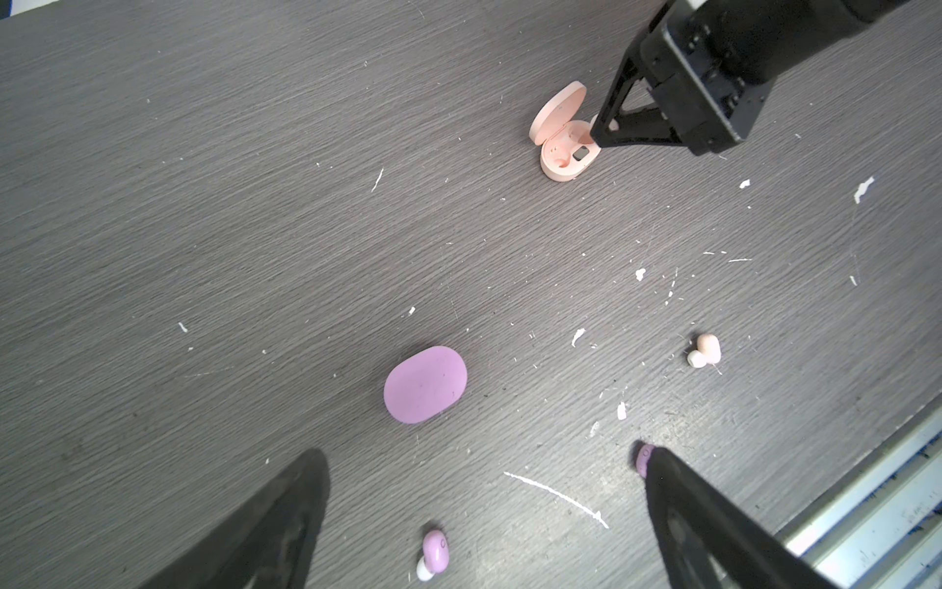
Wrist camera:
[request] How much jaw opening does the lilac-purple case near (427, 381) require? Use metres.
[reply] It measures about 0.041 m.
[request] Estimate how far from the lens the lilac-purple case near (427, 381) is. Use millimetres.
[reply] Depth: 228 mm.
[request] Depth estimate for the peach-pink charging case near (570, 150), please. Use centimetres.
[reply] Maybe 28.9 cm.
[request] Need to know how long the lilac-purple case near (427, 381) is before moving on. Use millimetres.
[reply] Approximately 59 mm.
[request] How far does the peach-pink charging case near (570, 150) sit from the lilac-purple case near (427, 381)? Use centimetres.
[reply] The distance is about 21.6 cm.
